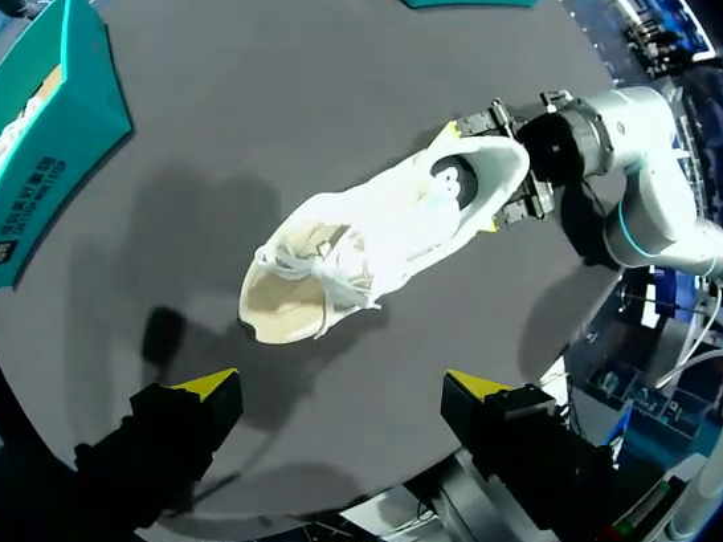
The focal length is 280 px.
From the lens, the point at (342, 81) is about 26.7 centimeters away.
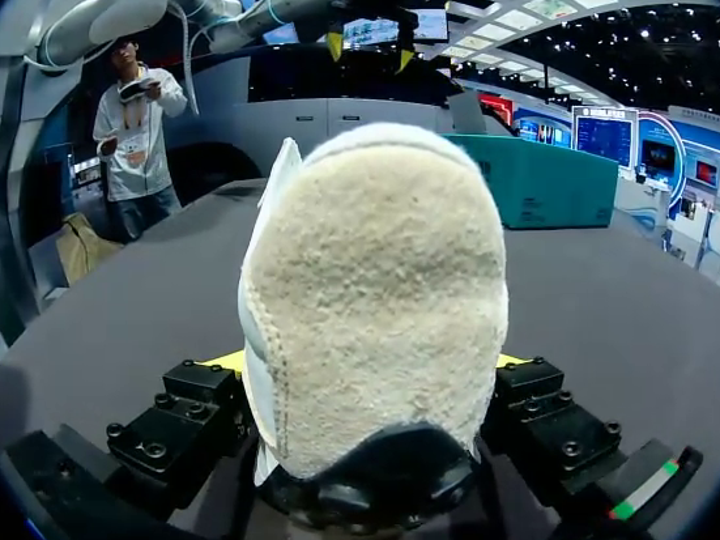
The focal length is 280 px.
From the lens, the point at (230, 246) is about 32.4 centimeters away.
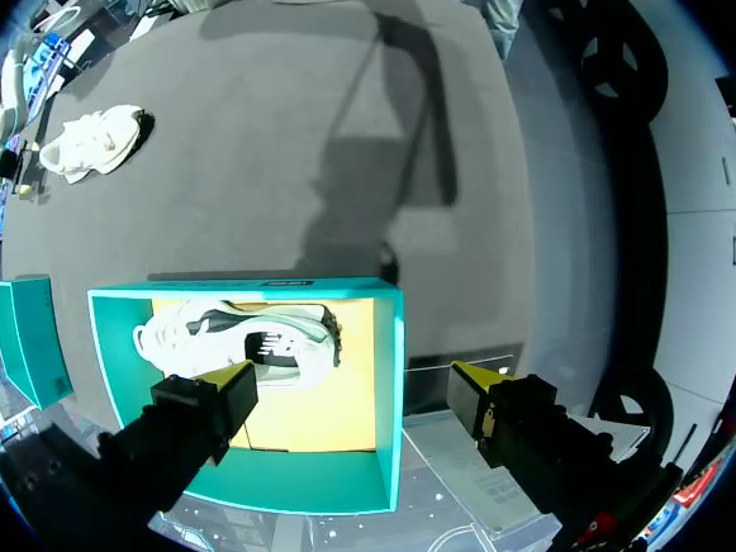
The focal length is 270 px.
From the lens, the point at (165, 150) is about 31.2 centimeters away.
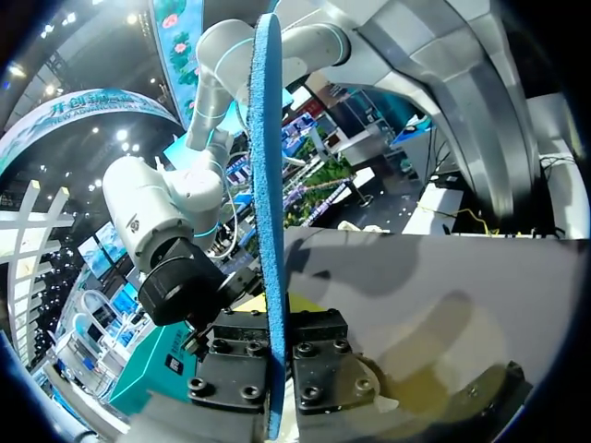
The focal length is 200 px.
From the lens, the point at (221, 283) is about 18.7 centimeters away.
